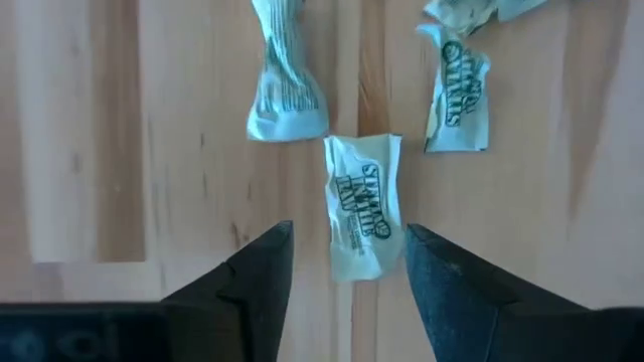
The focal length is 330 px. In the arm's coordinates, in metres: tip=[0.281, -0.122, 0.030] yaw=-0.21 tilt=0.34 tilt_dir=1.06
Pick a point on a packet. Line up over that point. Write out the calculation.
Packet: pixel (367, 235)
Spot straight below the gripper: (342, 228)
Offset right in the picture ≈ 0.011 m
Offset up in the picture ≈ -0.003 m
Picture right, in the arm's axes = (cos(yaw), sin(yaw)) = (cos(-0.21), sin(-0.21)) = (0.978, -0.208)
Picture up, in the arm's axes = (-sin(yaw), cos(yaw)) = (0.208, 0.978)
Move = offset right * picture right + offset up * picture up = 0.011 * (0.978, -0.208) + (-0.003) * (0.208, 0.978) = (0.010, -0.005) m
New position = tip + move = (0.281, -0.122) + (0.010, -0.005) = (0.291, -0.127) m
Distance to move = sqrt(0.010^2 + (-0.005)^2) = 0.011 m
Already lined up (within 0.02 m)? 0.011 < 0.02, so yes
